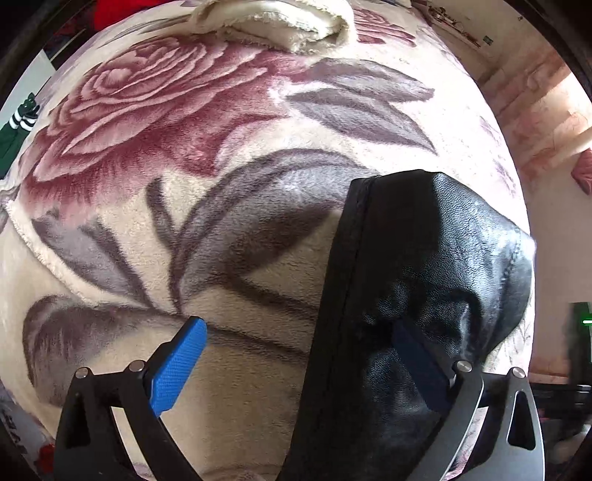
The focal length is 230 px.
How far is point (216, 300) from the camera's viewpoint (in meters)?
0.183

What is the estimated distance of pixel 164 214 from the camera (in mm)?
191

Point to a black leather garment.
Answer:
[417, 296]

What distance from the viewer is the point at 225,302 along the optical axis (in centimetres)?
18.4

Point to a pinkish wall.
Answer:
(535, 103)

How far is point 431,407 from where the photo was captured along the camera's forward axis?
0.062 m

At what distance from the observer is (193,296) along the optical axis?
181 mm

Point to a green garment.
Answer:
(18, 126)
